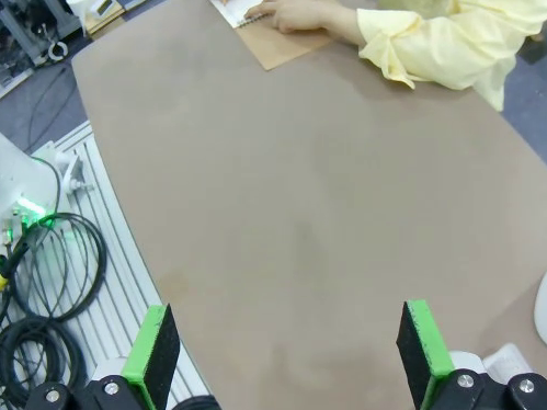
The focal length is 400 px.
depth of the spot at [320, 218]
(in mm) Number only.
Answer: 547
Can you estimate how far the spot at [143, 204] is from the spot at [321, 77]? (in mm) Number only.
Answer: 359
From the camera's point of view, is the spot at [69, 273] or the spot at [401, 376] farther away?
Answer: spot at [69, 273]
In terms of distance to the camera, which is greater: the spot at [329, 161] or the spot at [58, 8]?
Answer: spot at [58, 8]
At what distance from the camera does the spot at [321, 77] appear? (in mm) Number only.
Answer: 646
